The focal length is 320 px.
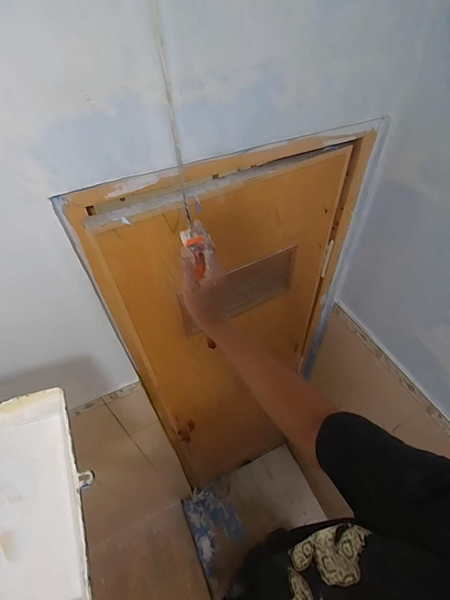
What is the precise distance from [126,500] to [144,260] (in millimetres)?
1823

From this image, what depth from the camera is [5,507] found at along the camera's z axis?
1.437 ft

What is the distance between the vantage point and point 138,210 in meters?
0.588

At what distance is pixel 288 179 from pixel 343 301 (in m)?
0.568

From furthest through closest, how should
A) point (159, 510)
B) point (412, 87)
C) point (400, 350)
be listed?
point (159, 510) > point (400, 350) > point (412, 87)

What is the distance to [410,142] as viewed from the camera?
2.290 feet

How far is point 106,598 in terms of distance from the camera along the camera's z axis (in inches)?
66.08

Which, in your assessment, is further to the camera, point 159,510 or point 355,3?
point 159,510

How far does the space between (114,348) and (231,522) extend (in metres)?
1.848

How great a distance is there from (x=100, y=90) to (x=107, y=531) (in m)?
2.161

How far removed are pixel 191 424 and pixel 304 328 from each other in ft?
2.021

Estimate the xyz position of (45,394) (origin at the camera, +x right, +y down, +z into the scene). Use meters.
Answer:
(-0.283, 0.149, 0.498)

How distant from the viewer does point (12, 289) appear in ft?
2.017

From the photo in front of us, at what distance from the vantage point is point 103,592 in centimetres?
168.6

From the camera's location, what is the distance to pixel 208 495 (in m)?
2.127

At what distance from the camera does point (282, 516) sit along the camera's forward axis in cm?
201.9

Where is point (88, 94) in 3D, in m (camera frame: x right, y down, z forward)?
(-0.190, -0.286, 0.440)

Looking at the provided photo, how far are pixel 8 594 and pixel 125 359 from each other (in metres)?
0.497

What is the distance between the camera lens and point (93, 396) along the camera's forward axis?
2.892 ft

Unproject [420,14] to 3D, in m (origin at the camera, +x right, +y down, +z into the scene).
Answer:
(0.342, -0.500, 0.553)

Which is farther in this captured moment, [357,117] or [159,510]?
[159,510]

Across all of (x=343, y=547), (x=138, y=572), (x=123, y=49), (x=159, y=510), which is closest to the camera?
(x=343, y=547)

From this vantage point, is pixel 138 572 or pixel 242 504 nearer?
pixel 138 572
